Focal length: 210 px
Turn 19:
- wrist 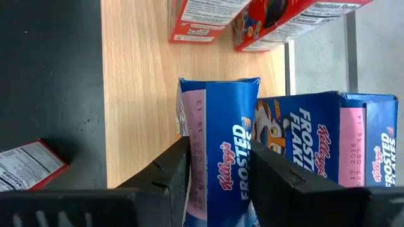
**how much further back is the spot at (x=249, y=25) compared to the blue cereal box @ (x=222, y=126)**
0.102m

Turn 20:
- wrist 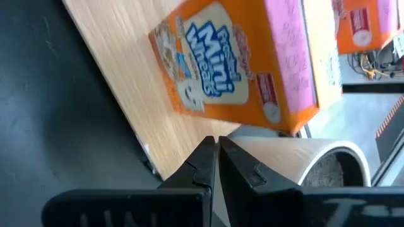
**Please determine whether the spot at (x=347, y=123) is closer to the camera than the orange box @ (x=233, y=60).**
No

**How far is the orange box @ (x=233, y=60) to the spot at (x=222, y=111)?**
0.035m

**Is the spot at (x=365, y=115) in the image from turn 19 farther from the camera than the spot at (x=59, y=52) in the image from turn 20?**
No

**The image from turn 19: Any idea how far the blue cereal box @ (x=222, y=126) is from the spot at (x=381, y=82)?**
1.822m

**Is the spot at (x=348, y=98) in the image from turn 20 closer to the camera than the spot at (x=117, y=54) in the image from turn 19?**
No

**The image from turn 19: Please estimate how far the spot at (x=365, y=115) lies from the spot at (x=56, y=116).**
0.273m

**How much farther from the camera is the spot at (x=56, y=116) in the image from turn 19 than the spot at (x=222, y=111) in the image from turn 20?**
0.101m

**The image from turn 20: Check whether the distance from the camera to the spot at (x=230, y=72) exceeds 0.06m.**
Yes

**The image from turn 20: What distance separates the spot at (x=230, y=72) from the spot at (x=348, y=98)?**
2.568m

